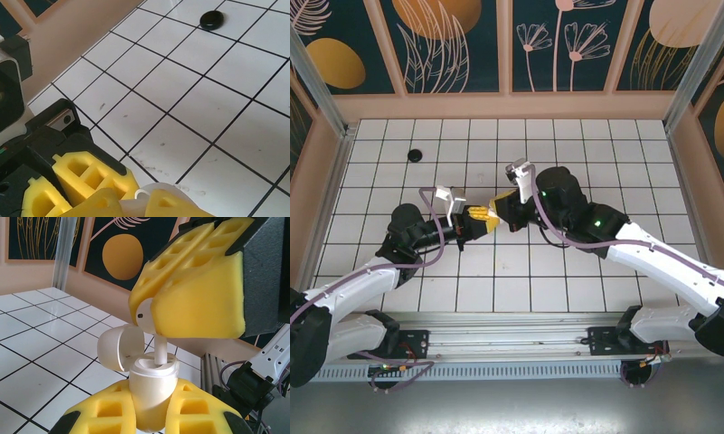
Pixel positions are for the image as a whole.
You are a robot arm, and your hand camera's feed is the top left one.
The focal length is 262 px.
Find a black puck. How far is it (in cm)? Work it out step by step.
Location: (212, 19)
Edge pixels: (200, 23), (224, 17)
Apparent span = √((224 - 200)² + (23 - 17)²) = 25 px
Actual span ≈ 5.0 cm
Distance = focal length × actual span / apparent span = 262 × 5.0 / 25 = 52.4 cm
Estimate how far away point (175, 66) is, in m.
0.520
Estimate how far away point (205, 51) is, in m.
0.514
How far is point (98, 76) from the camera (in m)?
0.590
